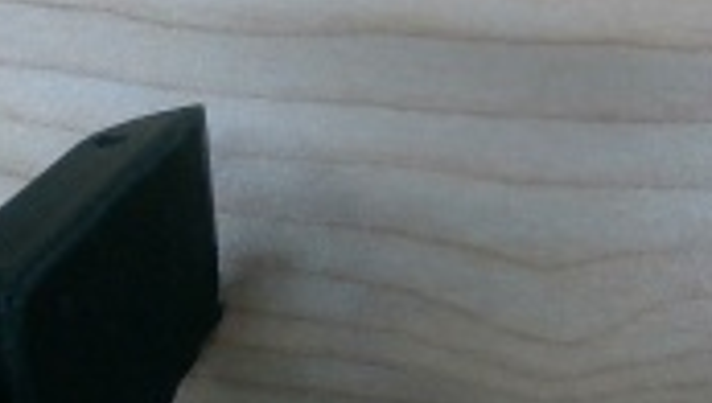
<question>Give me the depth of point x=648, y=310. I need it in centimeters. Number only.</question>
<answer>9.9</answer>
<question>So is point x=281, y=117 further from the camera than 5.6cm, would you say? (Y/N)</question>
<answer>Y.</answer>
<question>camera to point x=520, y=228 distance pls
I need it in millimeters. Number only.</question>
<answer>104</answer>
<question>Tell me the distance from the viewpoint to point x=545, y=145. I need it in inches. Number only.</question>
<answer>4.2</answer>
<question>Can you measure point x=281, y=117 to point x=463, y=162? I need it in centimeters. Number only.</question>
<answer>2.4</answer>
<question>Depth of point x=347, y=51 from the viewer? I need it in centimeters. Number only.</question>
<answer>11.7</answer>
